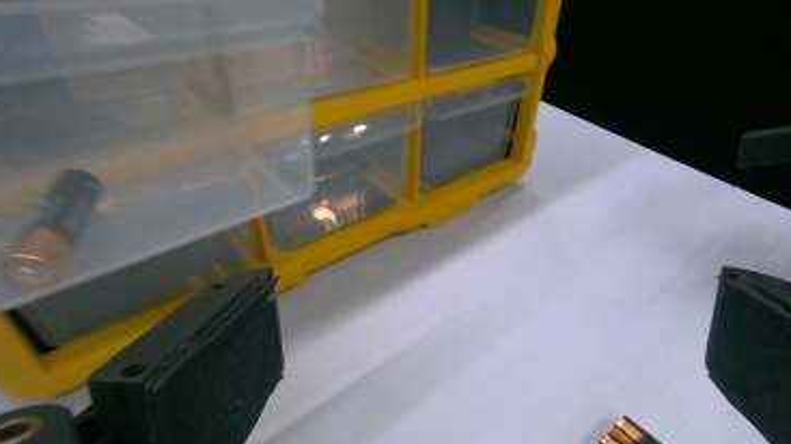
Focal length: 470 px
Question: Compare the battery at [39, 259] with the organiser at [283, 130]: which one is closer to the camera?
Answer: battery

